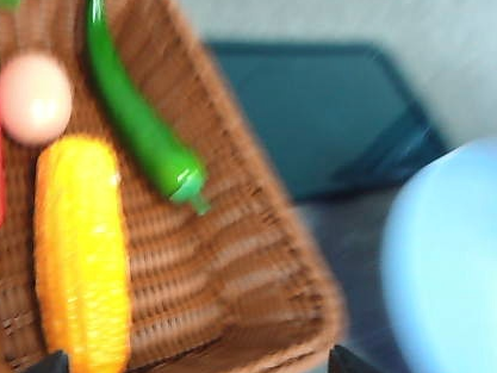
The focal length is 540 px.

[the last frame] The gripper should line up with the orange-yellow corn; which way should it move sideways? left
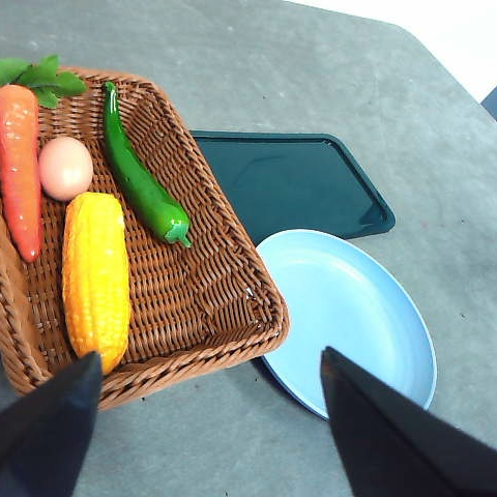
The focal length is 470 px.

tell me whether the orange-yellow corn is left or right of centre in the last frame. left
